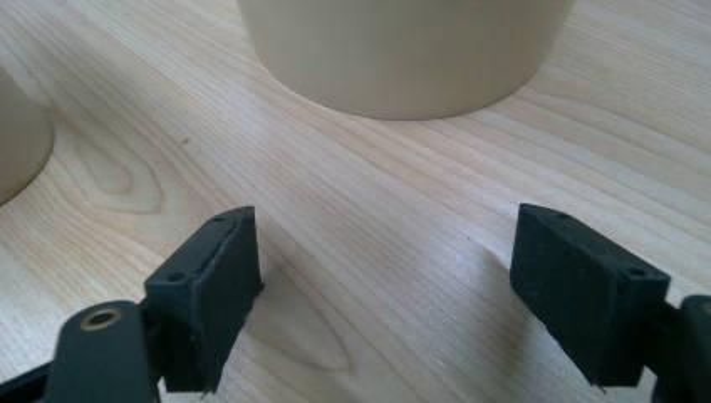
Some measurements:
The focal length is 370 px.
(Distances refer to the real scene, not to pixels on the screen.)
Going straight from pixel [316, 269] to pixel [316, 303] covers 1.0 centimetres.
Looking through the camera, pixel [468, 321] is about 9.8 centimetres away.
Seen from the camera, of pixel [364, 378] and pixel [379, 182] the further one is pixel [379, 182].
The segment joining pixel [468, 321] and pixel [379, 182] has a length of 5.0 centimetres.
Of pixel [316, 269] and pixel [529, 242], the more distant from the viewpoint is pixel [316, 269].
